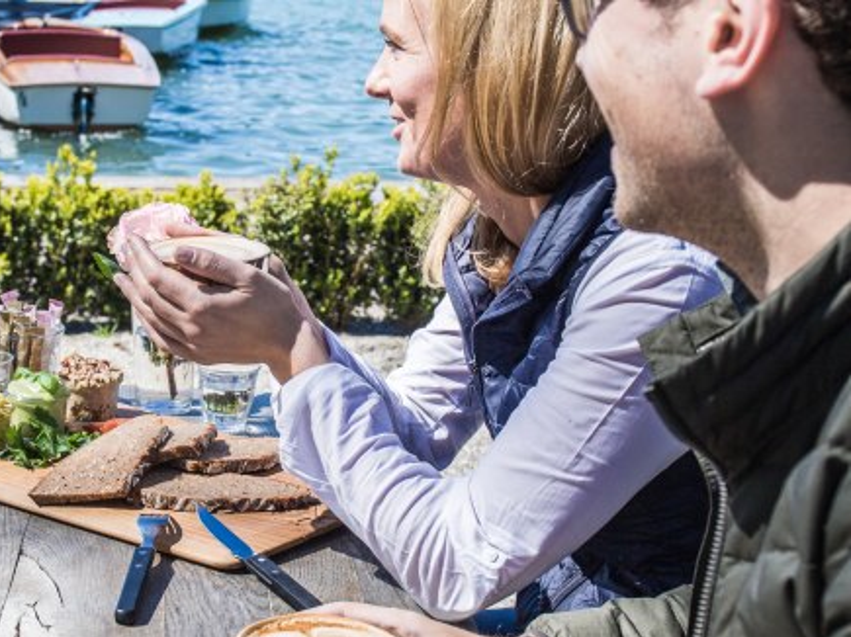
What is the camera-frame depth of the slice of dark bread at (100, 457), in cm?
278.1
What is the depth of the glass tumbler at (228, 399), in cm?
329.5
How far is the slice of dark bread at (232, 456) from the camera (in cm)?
293.4
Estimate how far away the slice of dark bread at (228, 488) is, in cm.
276.2
